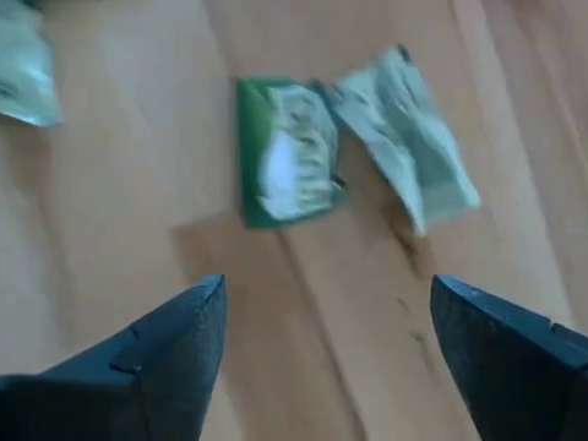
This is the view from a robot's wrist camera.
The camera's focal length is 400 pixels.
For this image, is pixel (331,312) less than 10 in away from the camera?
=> yes
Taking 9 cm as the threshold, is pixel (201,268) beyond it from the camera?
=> yes
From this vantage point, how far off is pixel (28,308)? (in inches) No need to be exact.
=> 6 in
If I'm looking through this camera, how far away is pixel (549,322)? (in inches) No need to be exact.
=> 3 in
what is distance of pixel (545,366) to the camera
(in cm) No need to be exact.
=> 6 cm
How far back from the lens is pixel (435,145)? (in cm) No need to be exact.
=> 14 cm
